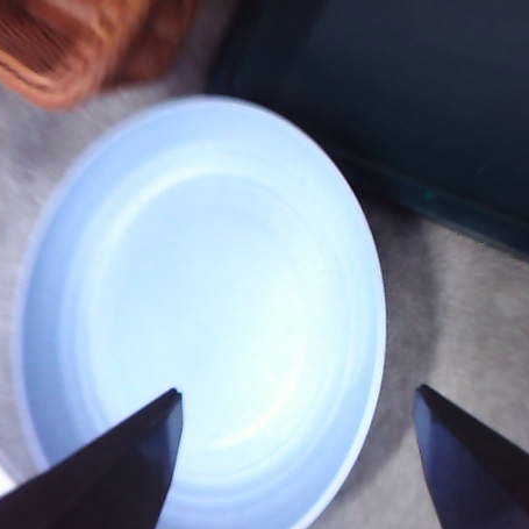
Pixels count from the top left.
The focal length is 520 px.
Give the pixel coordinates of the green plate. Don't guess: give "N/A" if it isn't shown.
N/A
